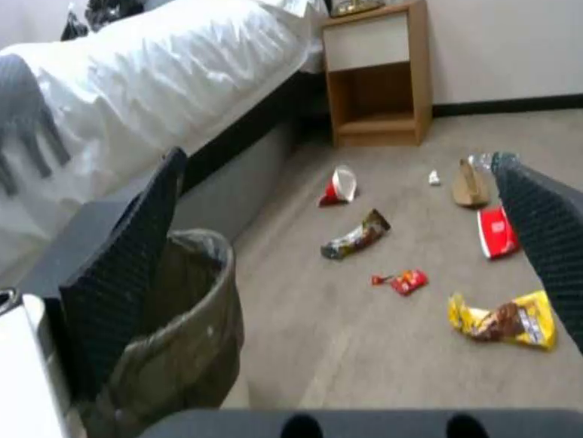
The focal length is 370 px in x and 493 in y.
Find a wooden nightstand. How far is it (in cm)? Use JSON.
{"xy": [377, 50], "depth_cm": 145.9}
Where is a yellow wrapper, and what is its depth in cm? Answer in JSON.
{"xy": [523, 320], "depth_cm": 66.4}
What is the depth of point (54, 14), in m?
2.840
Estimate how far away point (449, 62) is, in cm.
165.5
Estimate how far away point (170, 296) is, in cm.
65.6
